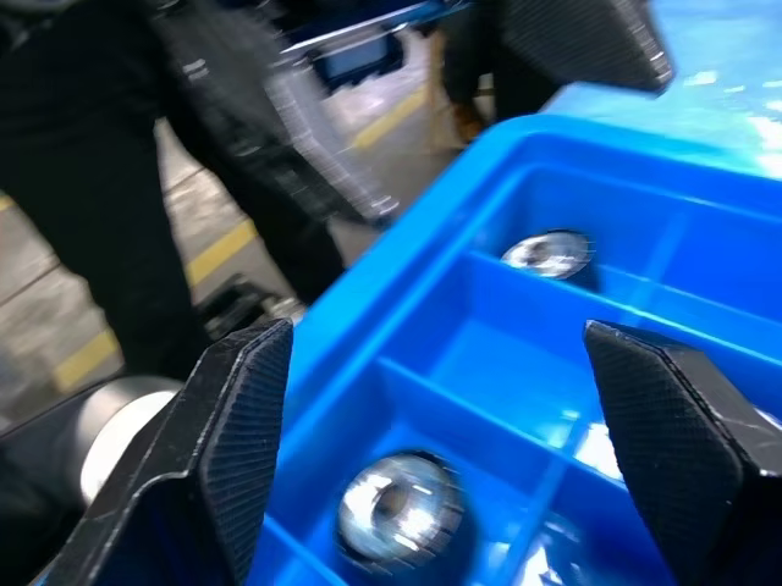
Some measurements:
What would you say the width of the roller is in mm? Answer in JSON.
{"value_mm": 33}

